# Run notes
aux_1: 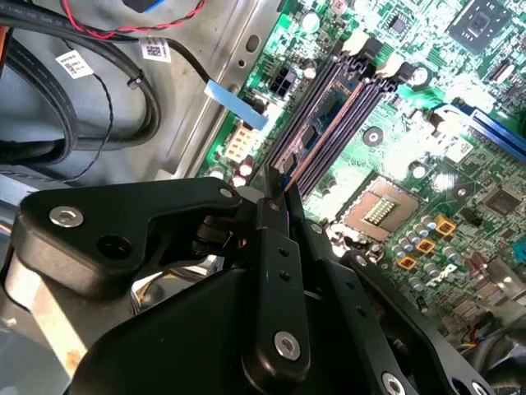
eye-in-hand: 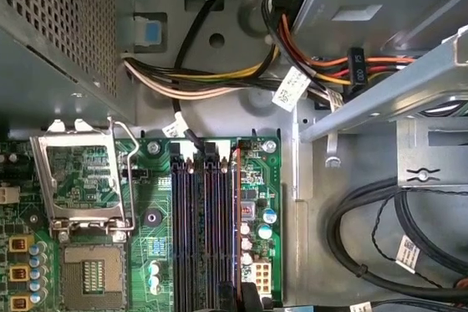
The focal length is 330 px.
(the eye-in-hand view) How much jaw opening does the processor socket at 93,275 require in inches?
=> 1.6 inches.
